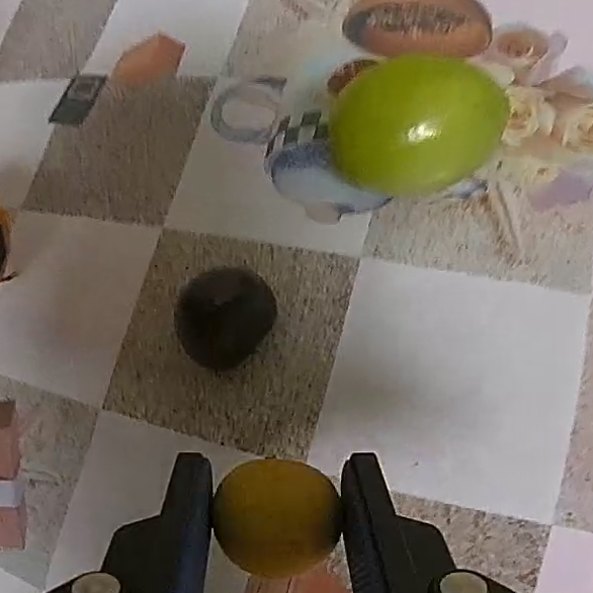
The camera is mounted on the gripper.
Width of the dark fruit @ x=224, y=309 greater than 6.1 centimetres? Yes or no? No.
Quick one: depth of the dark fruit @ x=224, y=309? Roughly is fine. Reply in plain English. From the lens, the dark fruit @ x=224, y=309 is about 16 centimetres away.
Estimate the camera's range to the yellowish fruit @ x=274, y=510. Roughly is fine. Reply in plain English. The camera's distance to the yellowish fruit @ x=274, y=510 comes out to 11 centimetres.
